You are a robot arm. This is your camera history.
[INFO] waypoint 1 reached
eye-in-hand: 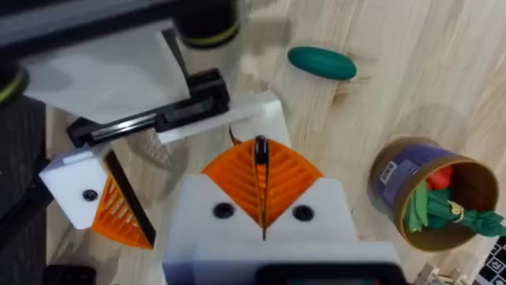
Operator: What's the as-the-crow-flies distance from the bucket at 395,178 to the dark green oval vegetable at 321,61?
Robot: Somewhere around 0.185m.
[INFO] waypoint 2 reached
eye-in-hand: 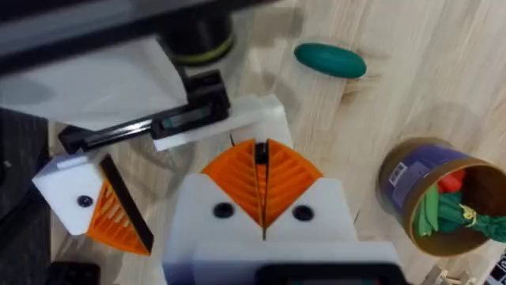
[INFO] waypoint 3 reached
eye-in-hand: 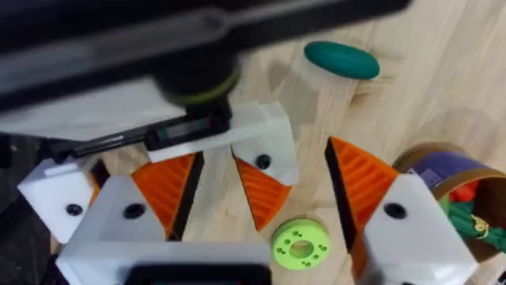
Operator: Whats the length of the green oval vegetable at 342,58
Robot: I'd put the green oval vegetable at 342,58 at 0.088m.
